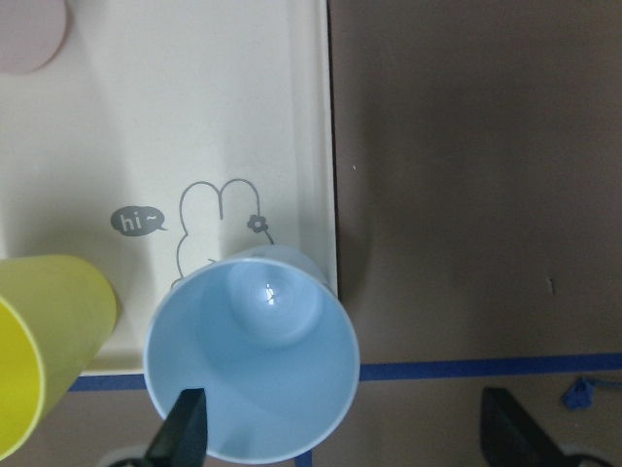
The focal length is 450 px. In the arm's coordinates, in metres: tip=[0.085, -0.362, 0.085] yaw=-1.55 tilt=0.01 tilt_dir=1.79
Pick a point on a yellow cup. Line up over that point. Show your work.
Yellow cup: pixel (50, 341)
Going straight down, the gripper lands at: (348, 394)
Error right in the image ≈ -0.112 m
Error up in the image ≈ 0.018 m
Image right, in the arm's axes = (cos(yaw), sin(yaw)) = (cos(-1.55), sin(-1.55)) = (0.021, -1.000)
Image up, in the arm's axes = (-sin(yaw), cos(yaw)) = (1.000, 0.021)
Move = error right × image right + error up × image up = -0.112 × (0.021, -1.000) + 0.018 × (1.000, 0.021) = (0.016, 0.112) m
Goal = tip + move = (0.085, -0.362) + (0.016, 0.112) = (0.101, -0.250) m
Distance to move = √(0.016² + 0.112²) = 0.113 m
Lined up before moving (within 0.02 m)? 0.113 ≥ 0.02, so no
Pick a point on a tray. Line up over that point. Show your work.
Tray: pixel (193, 98)
Going straight down, the gripper lands at: (348, 394)
Error right in the image ≈ -0.073 m
Error up in the image ≈ 0.119 m
Image right, in the arm's axes = (cos(yaw), sin(yaw)) = (cos(-1.55), sin(-1.55)) = (0.021, -1.000)
Image up, in the arm's axes = (-sin(yaw), cos(yaw)) = (1.000, 0.021)
Move = error right × image right + error up × image up = -0.073 × (0.021, -1.000) + 0.119 × (1.000, 0.021) = (0.117, 0.075) m
Goal = tip + move = (0.085, -0.362) + (0.117, 0.075) = (0.202, -0.287) m
Distance to move = √(0.117² + 0.075²) = 0.139 m
Lined up before moving (within 0.02 m)? 0.139 ≥ 0.02, so no
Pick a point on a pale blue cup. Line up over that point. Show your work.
Pale blue cup: pixel (252, 364)
Going straight down, the gripper lands at: (348, 394)
Error right in the image ≈ -0.043 m
Error up in the image ≈ -0.012 m (measured parallel to the ground, though from here the point appears above the landing spot)
Image right, in the arm's axes = (cos(yaw), sin(yaw)) = (cos(-1.55), sin(-1.55)) = (0.021, -1.000)
Image up, in the arm's axes = (-sin(yaw), cos(yaw)) = (1.000, 0.021)
Move = error right × image right + error up × image up = -0.043 × (0.021, -1.000) + (-0.012) × (1.000, 0.021) = (-0.013, 0.043) m
Goal = tip + move = (0.085, -0.362) + (-0.013, 0.043) = (0.072, -0.319) m
Distance to move = √((-0.013)² + 0.043²) = 0.045 m
Lined up before moving (within 0.02 m)? 0.045 ≥ 0.02, so no
